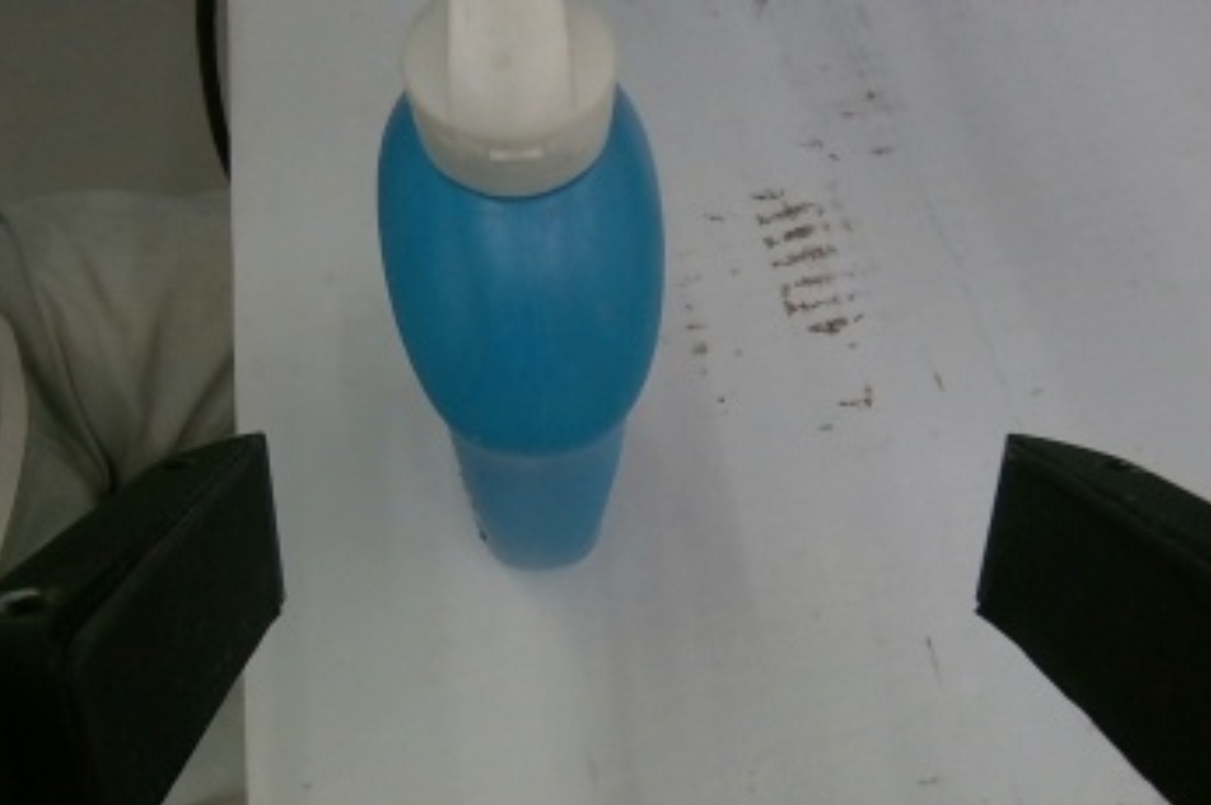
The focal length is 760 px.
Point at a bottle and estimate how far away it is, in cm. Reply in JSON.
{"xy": [519, 211], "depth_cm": 12.2}
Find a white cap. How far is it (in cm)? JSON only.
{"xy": [512, 61], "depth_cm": 10.6}
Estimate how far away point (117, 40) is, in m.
1.196
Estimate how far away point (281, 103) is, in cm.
34.8
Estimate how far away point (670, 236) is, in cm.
32.4
